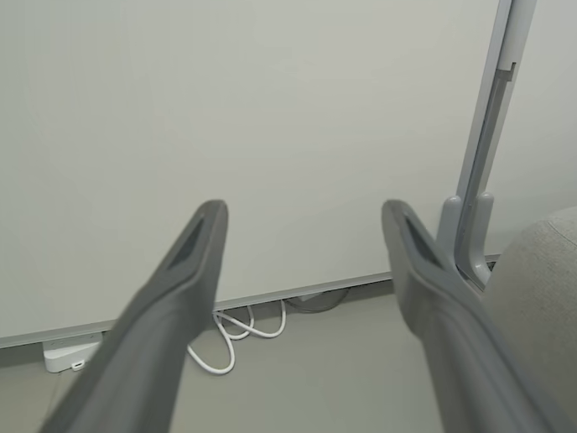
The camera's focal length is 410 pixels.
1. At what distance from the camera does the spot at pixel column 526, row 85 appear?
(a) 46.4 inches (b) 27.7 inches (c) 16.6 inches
(b)
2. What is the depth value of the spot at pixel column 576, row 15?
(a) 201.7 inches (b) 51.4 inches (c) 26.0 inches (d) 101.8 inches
(c)
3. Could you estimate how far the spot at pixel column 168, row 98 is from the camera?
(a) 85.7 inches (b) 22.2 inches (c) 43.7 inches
(b)
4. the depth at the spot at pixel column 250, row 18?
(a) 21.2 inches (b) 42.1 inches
(a)
